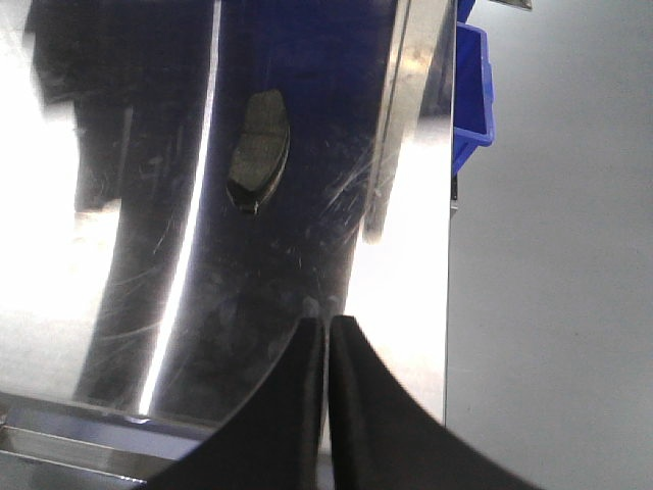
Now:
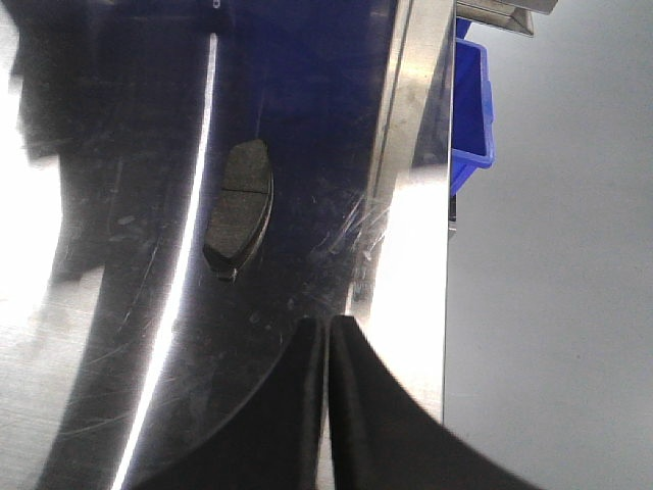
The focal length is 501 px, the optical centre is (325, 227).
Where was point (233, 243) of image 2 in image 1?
[255, 178]
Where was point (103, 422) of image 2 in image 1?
[141, 328]
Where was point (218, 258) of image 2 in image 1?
[242, 192]
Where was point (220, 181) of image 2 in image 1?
[240, 126]
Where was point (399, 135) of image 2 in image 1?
[406, 88]
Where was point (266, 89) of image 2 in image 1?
[280, 47]
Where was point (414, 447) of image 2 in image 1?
on the gripper
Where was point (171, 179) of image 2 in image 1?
[195, 124]
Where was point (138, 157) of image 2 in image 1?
[164, 105]
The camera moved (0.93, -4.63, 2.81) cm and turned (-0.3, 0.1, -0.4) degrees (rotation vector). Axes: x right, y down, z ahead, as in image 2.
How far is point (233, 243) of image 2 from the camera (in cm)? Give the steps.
Match in image 1: (255, 178)
Lens distortion: small
Corrected for the turn = (255, 178) rotated by (0.3, -0.1, 0.4) degrees = (254, 175)
Shift in y = 175 − 243 = -68 px
Pixels from centre = 175 − 227 = -52 px
Depth = (focal length × move down − pixels from centre × move ahead) ÷ shift = (501 × (-4.63) − (-52) × 2.81) ÷ (-68) = (-2319.63 − (-146.12)) ÷ (-68) = -2173.51 ÷ (-68) = 32.0 cm
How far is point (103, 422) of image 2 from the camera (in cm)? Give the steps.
Match in image 1: (141, 328)
Lens distortion: small
Corrected for the turn = (141, 328) rotated by (0.3, -0.1, 0.4) degrees = (140, 324)
Shift in y = 324 − 422 = -98 px
Pixels from centre = 324 − 227 = 97 px
Depth = (focal length × move down − pixels from centre × move ahead) ÷ shift = (501 × (-4.63) − 97 × 2.81) ÷ (-98) = (-2319.63 − 272.57) ÷ (-98) = -2592.2 ÷ (-98) = 26.5 cm
